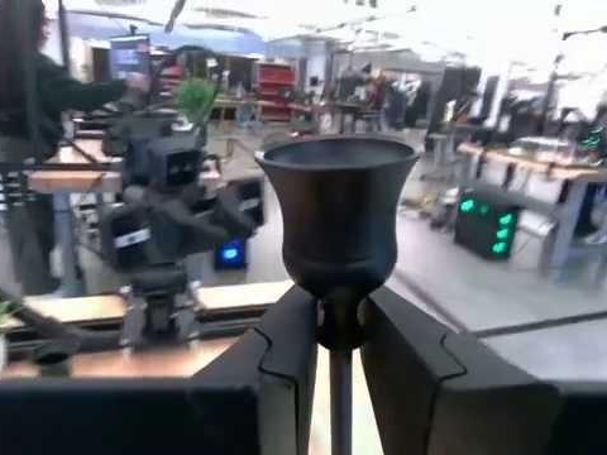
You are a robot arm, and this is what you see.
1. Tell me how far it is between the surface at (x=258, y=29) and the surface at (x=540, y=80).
3.20m
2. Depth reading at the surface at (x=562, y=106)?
3.63m
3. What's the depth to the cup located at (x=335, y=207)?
0.08m
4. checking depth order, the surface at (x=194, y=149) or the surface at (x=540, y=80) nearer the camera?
The surface at (x=194, y=149)
